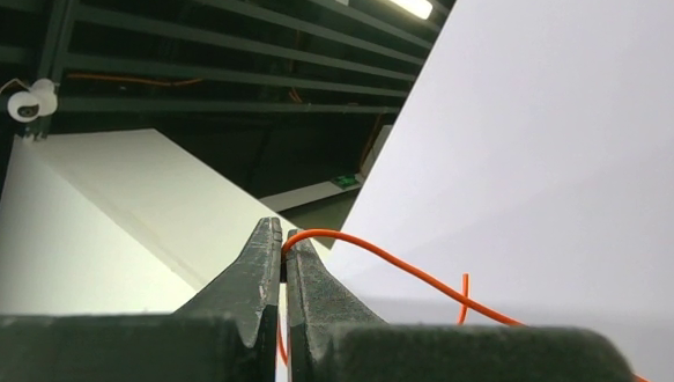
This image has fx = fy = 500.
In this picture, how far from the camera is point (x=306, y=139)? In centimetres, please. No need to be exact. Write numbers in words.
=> Three hundred twenty-four centimetres.
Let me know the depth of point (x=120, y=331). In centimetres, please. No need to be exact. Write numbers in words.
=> Three centimetres.
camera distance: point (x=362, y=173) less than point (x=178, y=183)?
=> No.
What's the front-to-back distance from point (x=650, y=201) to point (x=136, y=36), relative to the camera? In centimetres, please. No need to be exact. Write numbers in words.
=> One hundred one centimetres.
